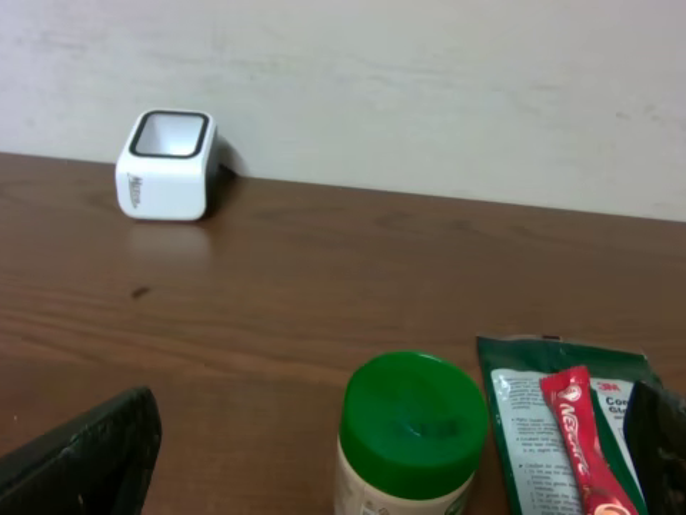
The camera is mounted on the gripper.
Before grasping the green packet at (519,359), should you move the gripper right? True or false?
True

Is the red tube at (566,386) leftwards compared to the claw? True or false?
False

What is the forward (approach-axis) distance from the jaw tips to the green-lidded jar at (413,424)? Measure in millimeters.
~79 millimeters

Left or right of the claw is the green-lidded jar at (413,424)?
Right

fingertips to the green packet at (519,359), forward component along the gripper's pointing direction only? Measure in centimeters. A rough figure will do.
~22 centimeters

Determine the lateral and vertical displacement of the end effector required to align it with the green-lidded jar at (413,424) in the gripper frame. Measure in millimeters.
Right by 13 millimeters / down by 77 millimeters

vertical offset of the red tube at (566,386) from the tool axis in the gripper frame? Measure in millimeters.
Down by 133 millimeters

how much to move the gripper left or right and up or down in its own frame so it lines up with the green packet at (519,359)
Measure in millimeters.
Right by 103 millimeters / down by 148 millimeters

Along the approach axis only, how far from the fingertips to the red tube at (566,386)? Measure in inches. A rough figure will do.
~7 inches

